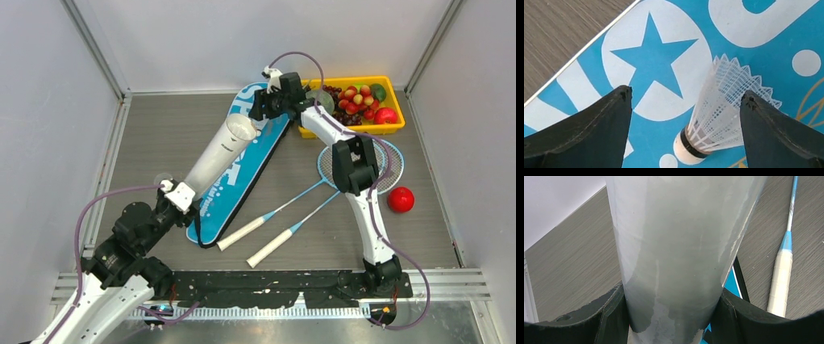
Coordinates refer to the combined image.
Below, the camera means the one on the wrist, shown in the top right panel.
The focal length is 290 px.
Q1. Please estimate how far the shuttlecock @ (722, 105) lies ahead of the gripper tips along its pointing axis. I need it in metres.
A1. About 0.02 metres

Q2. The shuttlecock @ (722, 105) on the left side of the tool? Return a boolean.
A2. False

